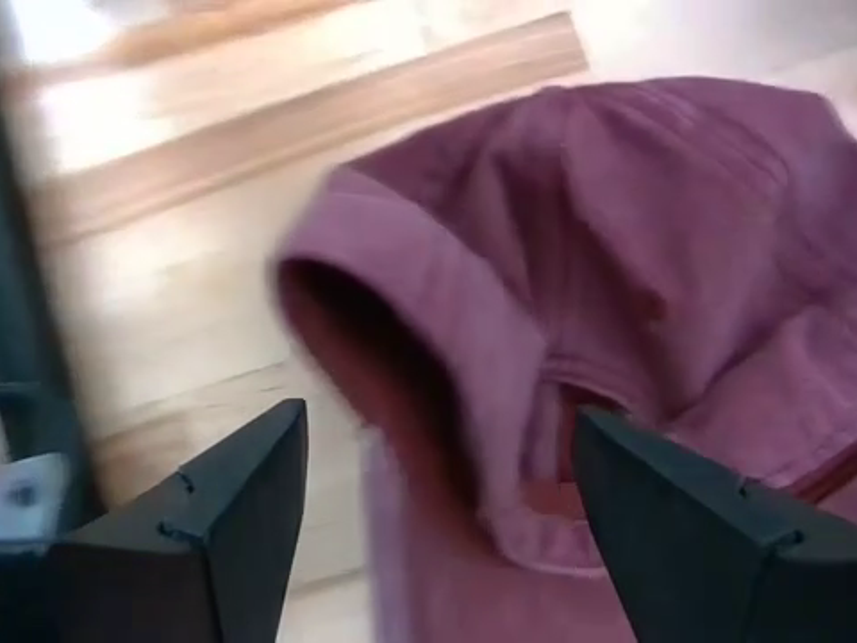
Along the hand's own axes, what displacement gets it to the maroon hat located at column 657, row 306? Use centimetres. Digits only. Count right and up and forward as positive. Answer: [+6.2, +0.7, +5.4]
